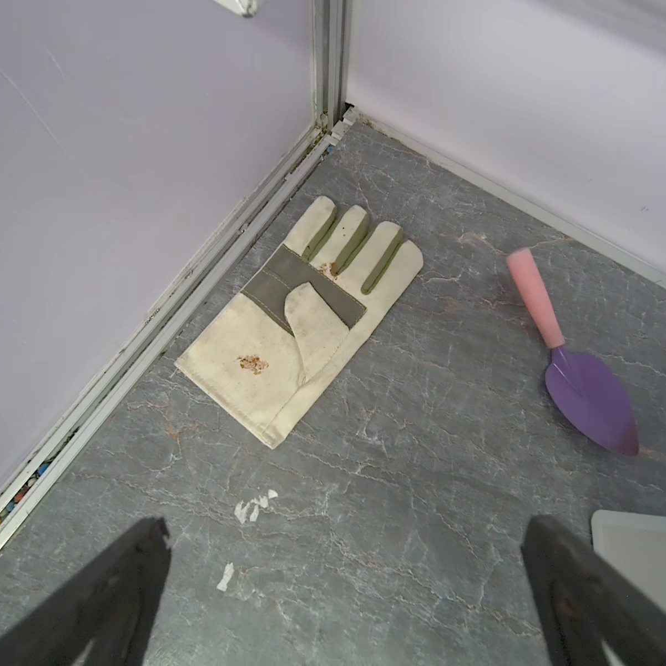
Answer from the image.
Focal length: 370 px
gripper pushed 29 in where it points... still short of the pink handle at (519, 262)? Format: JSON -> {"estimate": false}
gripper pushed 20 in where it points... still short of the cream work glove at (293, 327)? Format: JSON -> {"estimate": false}
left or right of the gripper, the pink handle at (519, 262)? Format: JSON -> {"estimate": "right"}
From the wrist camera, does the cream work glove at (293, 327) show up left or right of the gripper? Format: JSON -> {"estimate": "left"}
